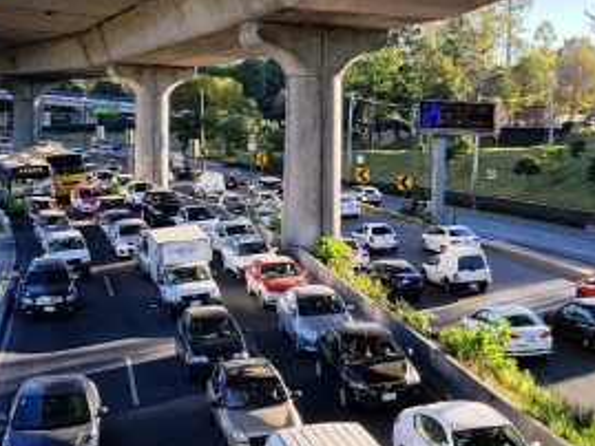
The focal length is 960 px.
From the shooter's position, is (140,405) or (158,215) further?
(158,215)

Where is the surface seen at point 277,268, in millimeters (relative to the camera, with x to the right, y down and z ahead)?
(-638, 1493, 31796)

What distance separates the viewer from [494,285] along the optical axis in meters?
36.7

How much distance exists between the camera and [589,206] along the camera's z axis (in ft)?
231

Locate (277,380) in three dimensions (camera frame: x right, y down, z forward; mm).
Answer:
(-366, 3007, 18381)

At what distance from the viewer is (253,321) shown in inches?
1145

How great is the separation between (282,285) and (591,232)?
36820mm

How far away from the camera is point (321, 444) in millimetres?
12172

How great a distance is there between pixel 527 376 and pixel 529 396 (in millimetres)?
1690

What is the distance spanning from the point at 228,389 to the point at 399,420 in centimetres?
331

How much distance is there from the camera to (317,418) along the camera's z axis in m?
19.8

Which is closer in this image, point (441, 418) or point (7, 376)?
point (441, 418)

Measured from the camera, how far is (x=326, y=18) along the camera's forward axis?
32911mm

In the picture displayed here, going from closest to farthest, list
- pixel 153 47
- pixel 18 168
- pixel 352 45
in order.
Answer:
pixel 352 45, pixel 153 47, pixel 18 168

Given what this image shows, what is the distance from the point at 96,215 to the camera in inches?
2150

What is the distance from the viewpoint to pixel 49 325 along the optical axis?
2969 cm

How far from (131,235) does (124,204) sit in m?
10.2

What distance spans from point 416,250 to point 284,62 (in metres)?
14.1

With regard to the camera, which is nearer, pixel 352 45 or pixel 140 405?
pixel 140 405

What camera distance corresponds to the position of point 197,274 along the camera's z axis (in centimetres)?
3056

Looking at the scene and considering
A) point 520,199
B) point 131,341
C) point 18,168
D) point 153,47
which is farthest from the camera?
point 520,199

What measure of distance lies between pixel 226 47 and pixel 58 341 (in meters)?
23.5

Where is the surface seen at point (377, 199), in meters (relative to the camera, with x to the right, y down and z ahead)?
(5.80, -1.69, 69.24)
